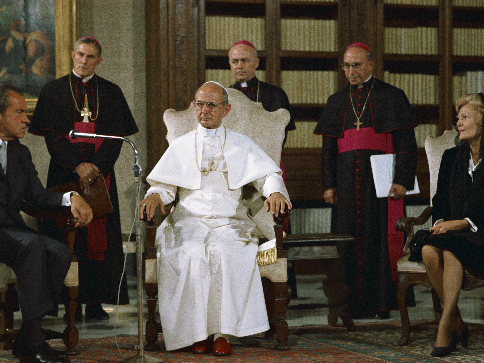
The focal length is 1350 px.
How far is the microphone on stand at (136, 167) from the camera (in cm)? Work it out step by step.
Opposite edges: (70, 130), (141, 178)
True span ≈ 38.8 cm
Span in pixels = √((141 − 70)² + (178 − 130)²) = 86 px
Distance from the camera = focal length × true span ÷ span in pixels = 1350 × 38.8 ÷ 86 = 609.1 cm
